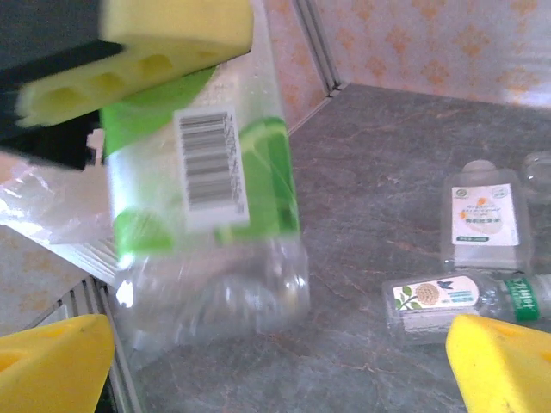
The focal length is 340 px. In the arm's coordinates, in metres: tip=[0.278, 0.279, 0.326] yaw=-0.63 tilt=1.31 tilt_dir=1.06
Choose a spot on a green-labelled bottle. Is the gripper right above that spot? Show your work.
Green-labelled bottle: at (207, 198)
Spot straight below the gripper: (280, 330)
Gap right in the picture ≈ -0.006 m
Gap up in the picture ≈ 0.022 m
Picture right, in the arm's axes = (cos(yaw), sin(yaw)) = (cos(-0.63), sin(-0.63)) = (0.808, -0.589)
Picture up, in the arm's axes = (-sin(yaw), cos(yaw)) = (0.589, 0.808)
Move = gap right × picture right + gap up × picture up = -0.006 × (0.808, -0.589) + 0.022 × (0.589, 0.808) = (0.008, 0.021) m
Target = tip + move = (0.278, 0.279) + (0.008, 0.021) = (0.286, 0.300) m
Length of the move = √(0.008² + 0.021²) = 0.022 m
Lined up (within 0.02 m)? 0.022 ≥ 0.02, so no
